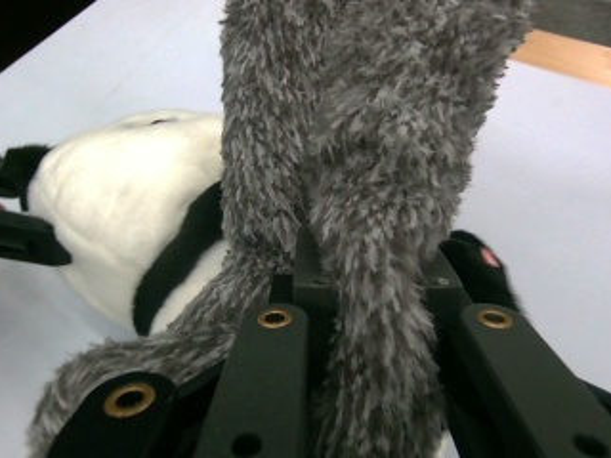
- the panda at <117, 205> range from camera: 7 inches
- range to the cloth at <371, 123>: 3 inches
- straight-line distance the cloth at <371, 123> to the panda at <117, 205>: 5 inches
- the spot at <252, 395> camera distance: 2 inches
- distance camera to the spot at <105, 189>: 7 inches
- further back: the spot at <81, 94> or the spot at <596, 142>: The spot at <81, 94>
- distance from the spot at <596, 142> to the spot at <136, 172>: 11 inches
